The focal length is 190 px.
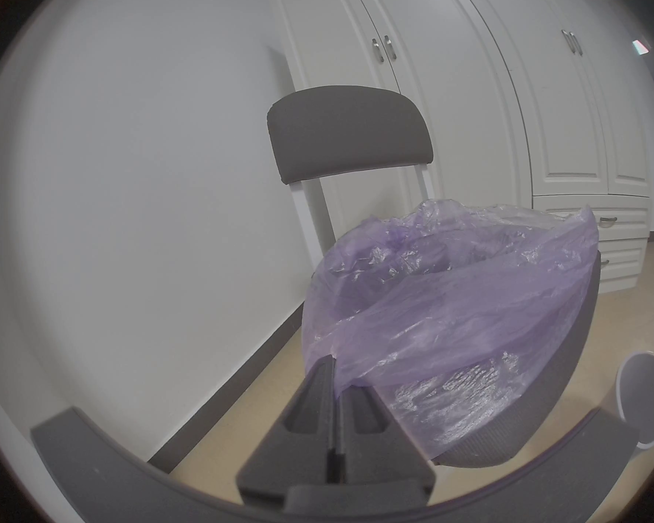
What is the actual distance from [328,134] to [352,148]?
0.056 metres

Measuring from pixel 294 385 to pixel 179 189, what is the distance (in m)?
0.750

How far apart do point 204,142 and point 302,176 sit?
0.499 metres

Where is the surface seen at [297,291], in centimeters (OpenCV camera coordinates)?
(-14.6, 14.9, 92.9)

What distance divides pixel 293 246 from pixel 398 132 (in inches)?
27.00

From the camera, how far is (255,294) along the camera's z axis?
72.3cm

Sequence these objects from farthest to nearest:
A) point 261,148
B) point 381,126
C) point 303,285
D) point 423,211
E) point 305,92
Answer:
point 303,285 > point 261,148 > point 381,126 > point 305,92 > point 423,211

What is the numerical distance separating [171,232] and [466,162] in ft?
3.124

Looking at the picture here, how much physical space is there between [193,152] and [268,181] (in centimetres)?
35.0

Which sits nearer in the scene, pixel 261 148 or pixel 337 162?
pixel 337 162

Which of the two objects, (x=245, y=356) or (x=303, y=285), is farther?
(x=303, y=285)

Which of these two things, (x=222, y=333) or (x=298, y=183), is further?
(x=222, y=333)

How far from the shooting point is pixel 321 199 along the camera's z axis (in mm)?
819

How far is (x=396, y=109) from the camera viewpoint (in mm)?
364

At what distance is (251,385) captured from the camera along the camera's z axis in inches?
24.85

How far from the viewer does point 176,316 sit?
459 millimetres

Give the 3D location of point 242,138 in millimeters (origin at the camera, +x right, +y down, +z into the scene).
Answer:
(-356, -514, 680)

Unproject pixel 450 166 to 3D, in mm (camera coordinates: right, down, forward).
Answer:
(416, -324, 529)

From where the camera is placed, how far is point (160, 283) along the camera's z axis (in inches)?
16.93

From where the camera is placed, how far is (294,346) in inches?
31.27

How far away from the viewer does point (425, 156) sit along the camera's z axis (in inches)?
16.07

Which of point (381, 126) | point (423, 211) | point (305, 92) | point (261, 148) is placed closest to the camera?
point (423, 211)

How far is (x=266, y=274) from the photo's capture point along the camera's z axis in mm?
774
